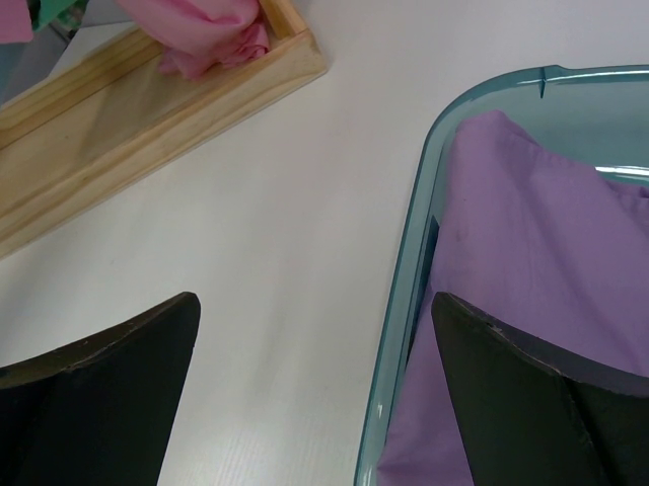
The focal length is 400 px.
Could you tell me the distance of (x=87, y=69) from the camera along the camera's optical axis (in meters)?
0.580

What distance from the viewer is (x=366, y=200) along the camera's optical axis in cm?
38.3

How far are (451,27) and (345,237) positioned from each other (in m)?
0.281

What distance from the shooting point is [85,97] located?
0.609 metres

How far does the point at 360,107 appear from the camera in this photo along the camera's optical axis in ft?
1.433

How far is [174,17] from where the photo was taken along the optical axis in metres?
0.376

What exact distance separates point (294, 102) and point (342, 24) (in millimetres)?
133

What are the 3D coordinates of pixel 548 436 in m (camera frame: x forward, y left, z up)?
(0.075, -0.043, -0.036)

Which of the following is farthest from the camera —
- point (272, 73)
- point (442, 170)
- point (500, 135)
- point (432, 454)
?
point (272, 73)

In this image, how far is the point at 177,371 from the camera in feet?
0.417

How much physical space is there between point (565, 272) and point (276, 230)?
0.257 m

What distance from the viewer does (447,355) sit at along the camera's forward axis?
13.4cm

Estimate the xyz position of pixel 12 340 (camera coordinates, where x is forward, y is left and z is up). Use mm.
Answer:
(450, 357, -108)

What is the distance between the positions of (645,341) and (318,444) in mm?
224

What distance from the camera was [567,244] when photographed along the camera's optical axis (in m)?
0.236

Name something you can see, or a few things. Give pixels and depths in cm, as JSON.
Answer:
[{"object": "teal bin", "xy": [406, 304], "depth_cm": 24.9}]

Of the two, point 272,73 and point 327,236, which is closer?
point 327,236

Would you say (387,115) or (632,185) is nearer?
(632,185)
